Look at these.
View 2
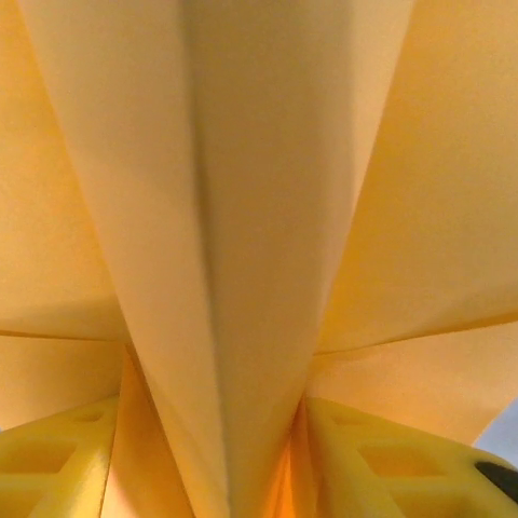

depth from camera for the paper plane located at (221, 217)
62 mm
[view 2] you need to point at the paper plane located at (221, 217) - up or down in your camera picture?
Up
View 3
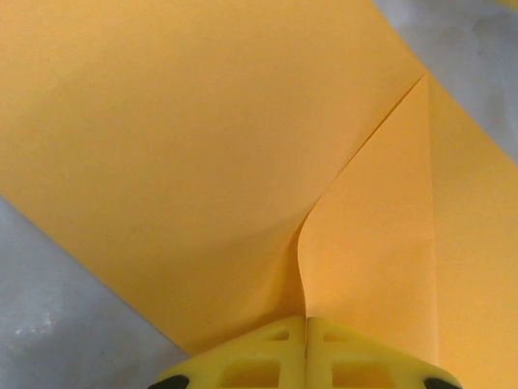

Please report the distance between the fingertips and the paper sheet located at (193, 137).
55 mm
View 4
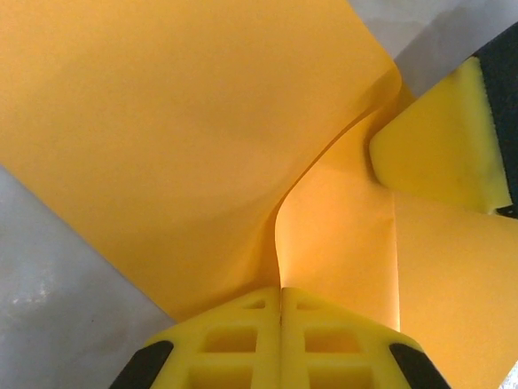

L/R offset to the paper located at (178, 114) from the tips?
26 mm left
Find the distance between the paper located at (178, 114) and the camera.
88 mm
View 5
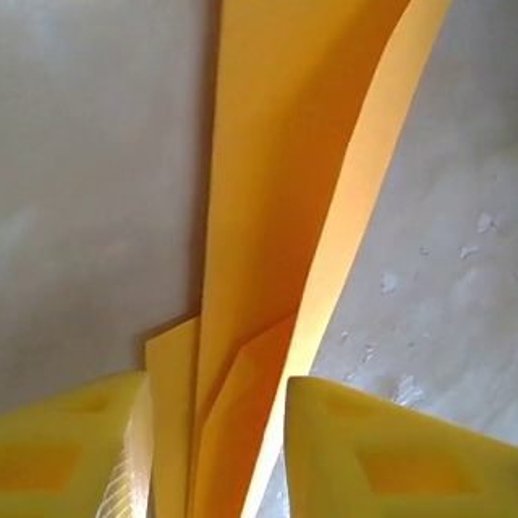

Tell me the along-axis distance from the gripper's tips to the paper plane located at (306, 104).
51 mm
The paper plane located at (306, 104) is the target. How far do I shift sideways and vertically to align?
17 mm right, then 29 mm up
